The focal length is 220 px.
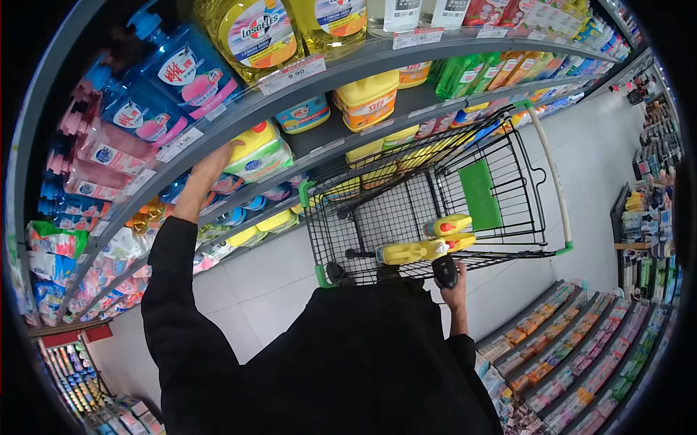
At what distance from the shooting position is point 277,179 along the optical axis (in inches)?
25.69

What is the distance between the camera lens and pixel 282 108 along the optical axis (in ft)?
1.033

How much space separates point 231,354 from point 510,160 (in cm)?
90.4

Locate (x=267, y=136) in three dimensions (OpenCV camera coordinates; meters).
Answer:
(-0.180, -0.167, 0.443)

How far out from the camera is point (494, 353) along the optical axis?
1.058m

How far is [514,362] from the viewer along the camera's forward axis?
883 mm

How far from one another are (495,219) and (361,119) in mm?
610

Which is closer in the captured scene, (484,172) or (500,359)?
(484,172)

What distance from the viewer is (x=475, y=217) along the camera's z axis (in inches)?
31.55

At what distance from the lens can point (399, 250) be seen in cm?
77.4

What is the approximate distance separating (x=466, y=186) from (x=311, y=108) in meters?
0.657

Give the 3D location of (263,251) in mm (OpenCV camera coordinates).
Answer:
(-561, 244, 1366)

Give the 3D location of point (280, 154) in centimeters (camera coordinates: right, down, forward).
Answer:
(-16.8, -14.5, 51.2)

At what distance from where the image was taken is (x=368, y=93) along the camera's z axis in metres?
0.433

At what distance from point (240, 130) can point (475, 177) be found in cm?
79.9

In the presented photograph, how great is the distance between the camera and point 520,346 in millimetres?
990

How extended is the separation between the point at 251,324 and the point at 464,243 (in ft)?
4.939

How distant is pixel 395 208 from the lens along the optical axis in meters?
1.005

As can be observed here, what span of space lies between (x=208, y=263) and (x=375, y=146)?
1.268 m
